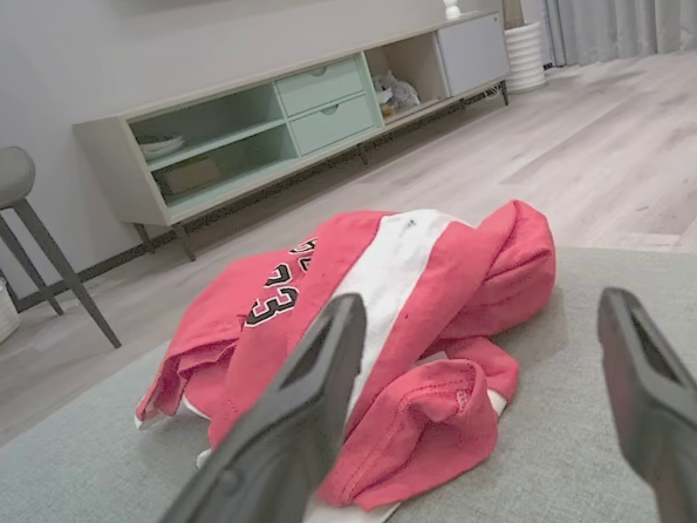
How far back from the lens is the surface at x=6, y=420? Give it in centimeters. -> 142 cm.
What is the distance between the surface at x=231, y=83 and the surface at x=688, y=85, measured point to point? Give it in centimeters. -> 192 cm.
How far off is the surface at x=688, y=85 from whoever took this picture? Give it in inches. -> 92 in.
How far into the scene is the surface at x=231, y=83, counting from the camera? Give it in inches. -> 85 in.
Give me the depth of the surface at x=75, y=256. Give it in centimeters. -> 220 cm.
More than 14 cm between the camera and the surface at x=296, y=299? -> Yep.
